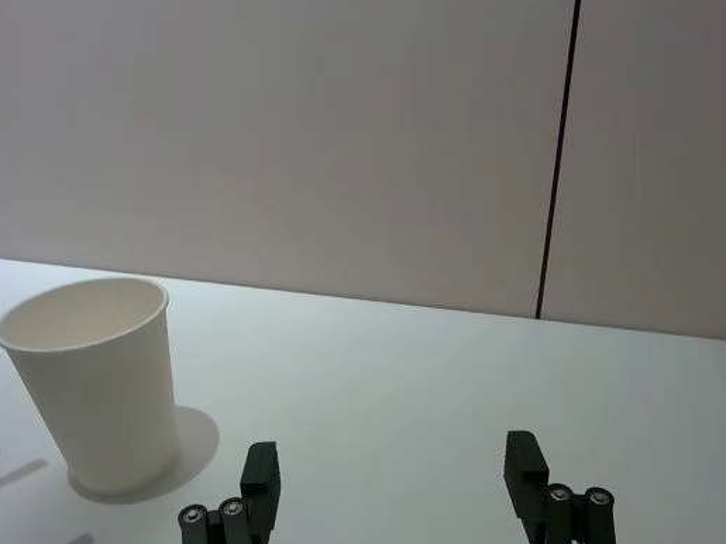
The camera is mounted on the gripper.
Q: distance between the spot at (55, 79) and the spot at (141, 19), in inches? Reply in plain English.
Straight-line distance, the spot at (55, 79) to the spot at (141, 19): 4.6 inches.
Is the spot at (231, 159) in excess of 50 inches from the lens? (Y/N)
N
Camera-to-spot at (55, 79) range, in inches? Tell me briefly.
The camera depth at the spot at (55, 79) is 21.5 inches.
How far is the spot at (532, 214) from where the picture was taken, in inches? Use a full sentence.
In camera coordinates, the spot at (532, 214) has a depth of 18.9 inches.
